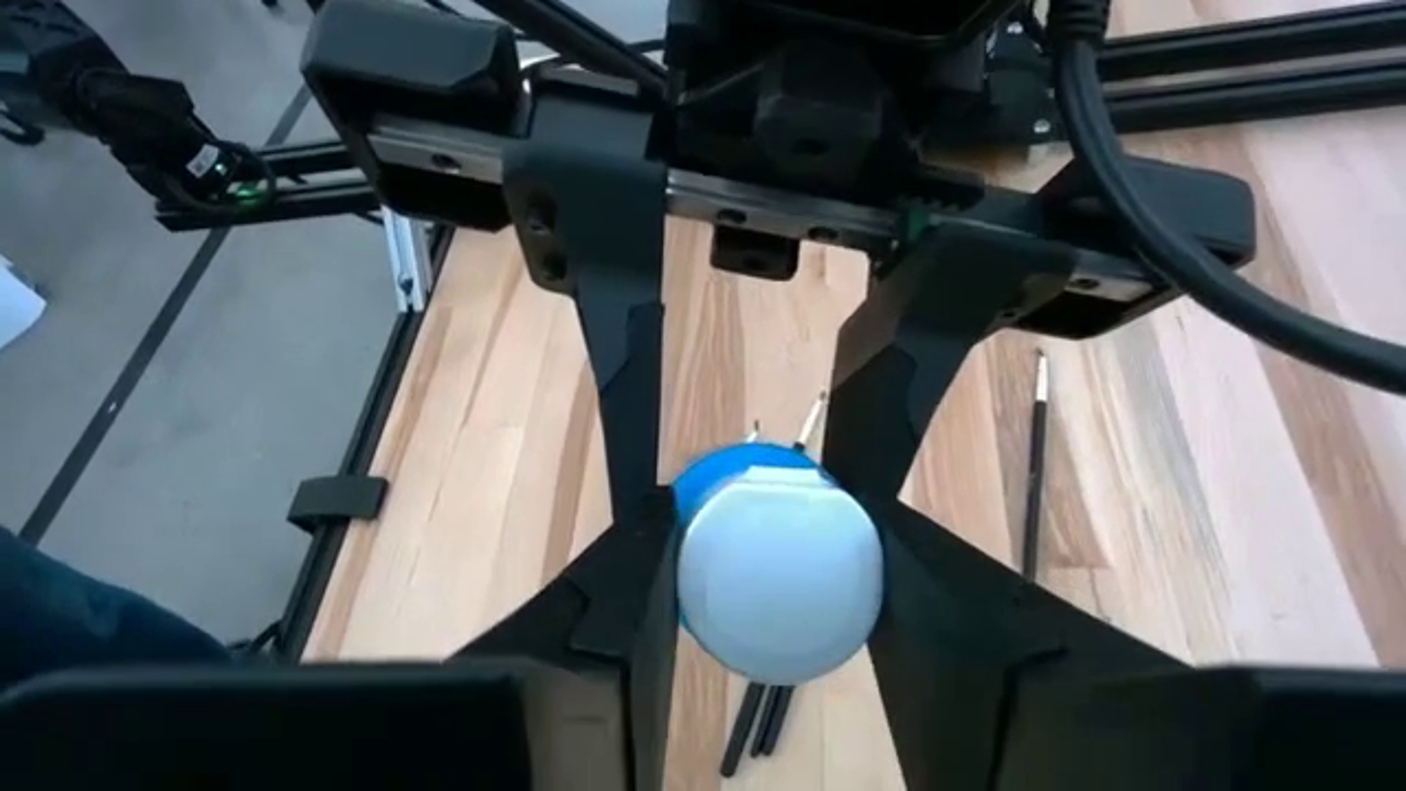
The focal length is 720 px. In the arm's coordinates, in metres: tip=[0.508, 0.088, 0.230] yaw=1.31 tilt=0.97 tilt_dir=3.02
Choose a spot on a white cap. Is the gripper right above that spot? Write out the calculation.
White cap: pixel (778, 552)
Spot straight below the gripper: (774, 520)
Error right in the picture ≈ 0.002 m
Error up in the picture ≈ -0.011 m
Picture right, in the arm's axes = (cos(yaw), sin(yaw)) = (cos(1.31), sin(1.31)) = (0.258, 0.966)
Picture up, in the arm's axes = (-sin(yaw), cos(yaw)) = (-0.966, 0.258)
Move = error right · picture right + error up · picture up = 0.002 · (0.258, 0.966) + (-0.011) · (-0.966, 0.258) = (0.011, -0.001) m
Target = tip + move = (0.508, 0.088) + (0.011, -0.001) = (0.519, 0.087) m
Distance to move = √(0.011² + (-0.001)²) = 0.011 m
Lined up (within 0.02 m)? 0.011 < 0.02, so yes
